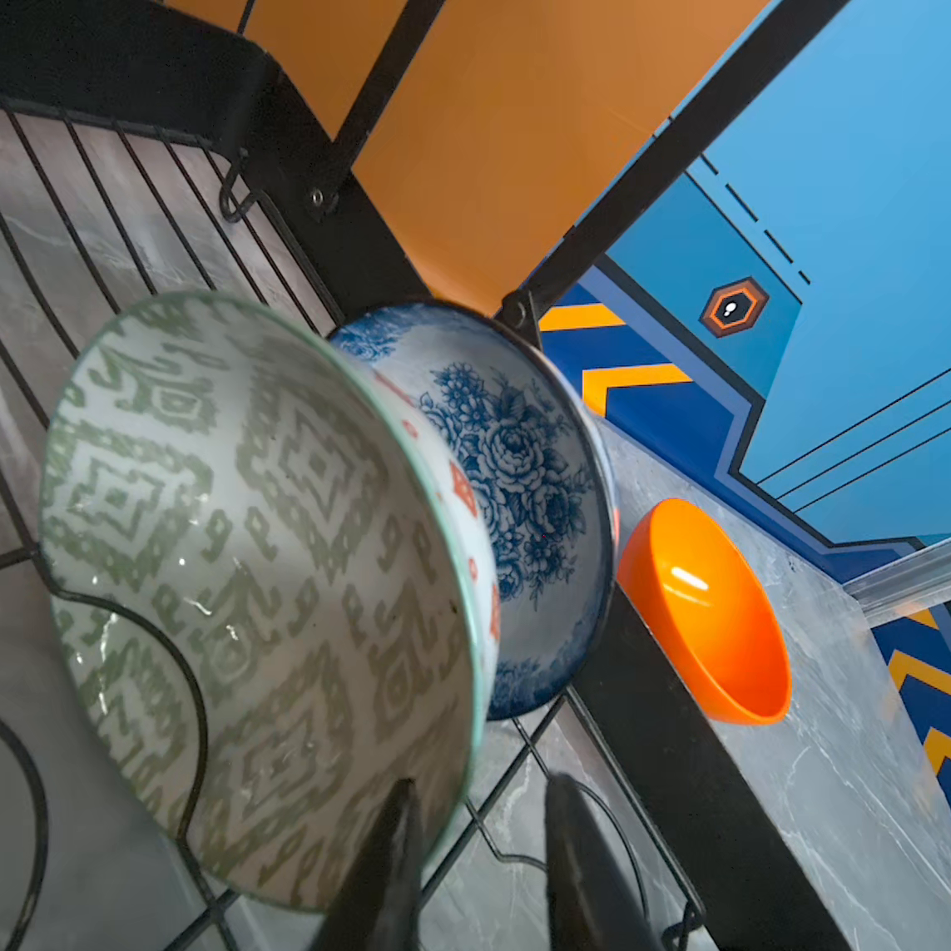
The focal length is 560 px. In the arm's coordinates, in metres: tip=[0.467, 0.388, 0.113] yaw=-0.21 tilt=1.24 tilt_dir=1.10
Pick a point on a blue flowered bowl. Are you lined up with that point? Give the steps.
Blue flowered bowl: at (505, 410)
Going straight down, the gripper lands at: (472, 805)
Error right in the picture ≈ 0.025 m
Error up in the picture ≈ 0.119 m
Picture right, in the arm's axes = (cos(yaw), sin(yaw)) = (cos(-0.21), sin(-0.21)) = (0.978, -0.208)
Picture up, in the arm's axes = (-sin(yaw), cos(yaw)) = (0.208, 0.978)
Move = error right × picture right + error up × picture up = 0.025 × (0.978, -0.208) + 0.119 × (0.208, 0.978) = (0.049, 0.111) m
New position = tip + move = (0.467, 0.388) + (0.049, 0.111) = (0.516, 0.499) m
Length of the move = √(0.049² + 0.111²) = 0.121 m
Lined up (within 0.02 m)? 0.121 ≥ 0.02, so no
